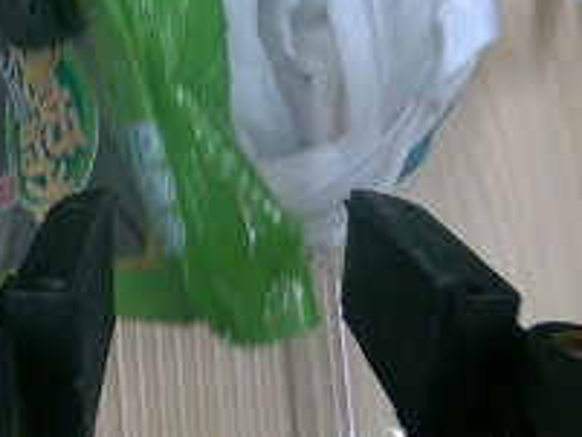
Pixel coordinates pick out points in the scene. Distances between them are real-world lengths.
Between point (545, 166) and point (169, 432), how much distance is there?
26.0 cm

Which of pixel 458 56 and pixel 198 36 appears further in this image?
pixel 458 56

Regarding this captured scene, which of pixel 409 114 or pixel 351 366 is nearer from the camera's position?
pixel 409 114

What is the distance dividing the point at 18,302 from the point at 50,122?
0.380 feet

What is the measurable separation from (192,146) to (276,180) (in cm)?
14.2

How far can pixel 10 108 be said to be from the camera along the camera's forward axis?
0.186 m

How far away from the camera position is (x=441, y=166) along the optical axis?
37.7 cm

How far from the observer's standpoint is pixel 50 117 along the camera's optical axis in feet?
0.558

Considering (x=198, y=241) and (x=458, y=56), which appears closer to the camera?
(x=198, y=241)

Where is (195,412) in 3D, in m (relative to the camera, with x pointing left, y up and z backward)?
(0.051, -0.102, -0.331)

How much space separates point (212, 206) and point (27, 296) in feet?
0.251

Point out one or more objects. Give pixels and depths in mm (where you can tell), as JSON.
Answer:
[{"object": "packet", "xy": [143, 99]}, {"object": "container", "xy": [212, 429], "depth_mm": 332}]

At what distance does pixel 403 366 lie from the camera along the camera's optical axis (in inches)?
3.39

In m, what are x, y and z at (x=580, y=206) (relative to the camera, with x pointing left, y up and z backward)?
(-0.162, 0.007, -0.394)

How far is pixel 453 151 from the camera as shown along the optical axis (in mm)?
379

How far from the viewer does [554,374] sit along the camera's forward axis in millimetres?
70

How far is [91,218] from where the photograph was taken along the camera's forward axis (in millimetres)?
88

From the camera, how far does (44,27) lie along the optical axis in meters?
0.148
